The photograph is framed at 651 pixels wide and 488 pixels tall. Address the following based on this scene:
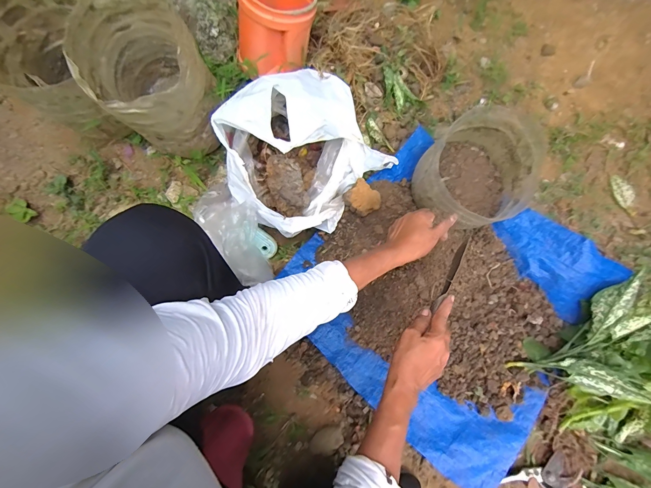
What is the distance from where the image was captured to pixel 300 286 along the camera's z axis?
372mm

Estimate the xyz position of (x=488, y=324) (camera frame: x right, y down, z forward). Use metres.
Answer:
(0.321, 0.160, 0.599)

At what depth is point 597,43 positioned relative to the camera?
662mm

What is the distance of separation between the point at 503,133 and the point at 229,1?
0.696 metres

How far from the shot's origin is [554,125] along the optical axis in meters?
0.676

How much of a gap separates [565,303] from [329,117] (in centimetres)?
58.8

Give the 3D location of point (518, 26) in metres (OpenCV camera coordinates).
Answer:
(0.444, -0.500, 0.698)

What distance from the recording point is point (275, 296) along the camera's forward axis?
0.348 meters

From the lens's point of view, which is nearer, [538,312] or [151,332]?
[151,332]

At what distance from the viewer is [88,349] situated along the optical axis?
0.707 ft

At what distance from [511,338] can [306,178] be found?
52.1 cm

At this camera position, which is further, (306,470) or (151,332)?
(306,470)

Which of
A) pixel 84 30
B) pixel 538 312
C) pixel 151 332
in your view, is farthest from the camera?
pixel 538 312

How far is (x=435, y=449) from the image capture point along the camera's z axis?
0.573m

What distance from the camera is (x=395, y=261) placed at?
43.4cm

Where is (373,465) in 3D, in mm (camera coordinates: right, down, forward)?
(53, 244, 334)

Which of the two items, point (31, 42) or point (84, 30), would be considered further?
point (31, 42)

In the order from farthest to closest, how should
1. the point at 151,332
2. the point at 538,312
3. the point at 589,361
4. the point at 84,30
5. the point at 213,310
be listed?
the point at 538,312 > the point at 589,361 > the point at 84,30 > the point at 213,310 > the point at 151,332

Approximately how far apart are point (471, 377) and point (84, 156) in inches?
37.78

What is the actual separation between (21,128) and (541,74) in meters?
1.176

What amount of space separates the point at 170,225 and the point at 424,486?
0.652 m

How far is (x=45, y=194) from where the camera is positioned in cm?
70.2

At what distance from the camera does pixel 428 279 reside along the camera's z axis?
24.24 inches
